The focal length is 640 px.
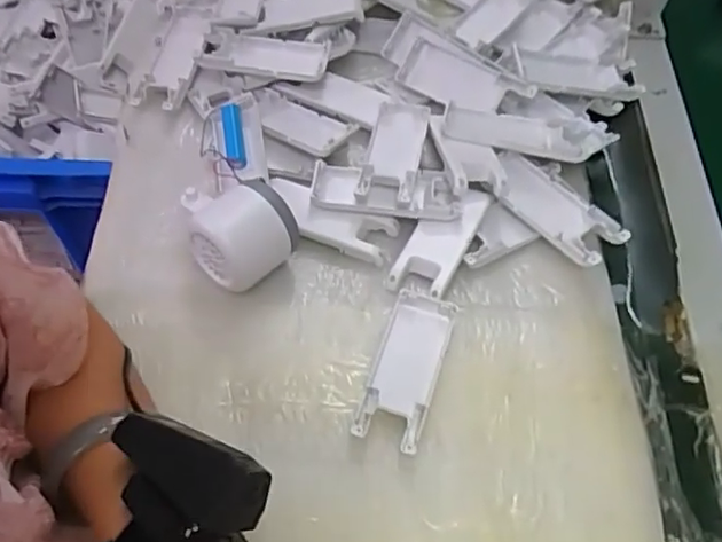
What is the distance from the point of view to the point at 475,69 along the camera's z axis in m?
0.524

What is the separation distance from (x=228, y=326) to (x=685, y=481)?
28.7cm

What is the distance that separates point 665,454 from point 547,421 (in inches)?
2.86

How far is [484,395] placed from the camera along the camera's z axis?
1.282 feet

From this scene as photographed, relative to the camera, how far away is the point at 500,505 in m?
0.360

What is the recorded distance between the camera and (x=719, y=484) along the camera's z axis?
0.388m

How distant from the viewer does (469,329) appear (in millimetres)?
416

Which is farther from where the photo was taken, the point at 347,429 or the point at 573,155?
the point at 573,155

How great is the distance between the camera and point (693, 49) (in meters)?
0.741

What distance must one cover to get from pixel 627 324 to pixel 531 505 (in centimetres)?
14.8

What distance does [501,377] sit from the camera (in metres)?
0.401

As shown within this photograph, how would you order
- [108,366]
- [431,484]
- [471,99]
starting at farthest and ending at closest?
1. [471,99]
2. [431,484]
3. [108,366]

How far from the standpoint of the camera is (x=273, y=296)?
0.424 metres

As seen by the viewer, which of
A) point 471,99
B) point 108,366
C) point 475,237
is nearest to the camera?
point 108,366

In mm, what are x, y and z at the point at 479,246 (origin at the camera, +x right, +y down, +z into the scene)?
(80, -15, 453)

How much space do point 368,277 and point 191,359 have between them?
13.2 centimetres

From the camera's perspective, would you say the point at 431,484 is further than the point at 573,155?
No

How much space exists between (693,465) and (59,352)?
361 millimetres

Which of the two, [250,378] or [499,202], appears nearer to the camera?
[250,378]

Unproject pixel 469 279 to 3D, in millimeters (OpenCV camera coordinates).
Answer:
(71, 6, 439)

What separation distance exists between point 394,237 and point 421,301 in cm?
6.6

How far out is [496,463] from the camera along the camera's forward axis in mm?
371

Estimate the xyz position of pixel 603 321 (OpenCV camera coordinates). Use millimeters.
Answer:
(154, 33, 429)
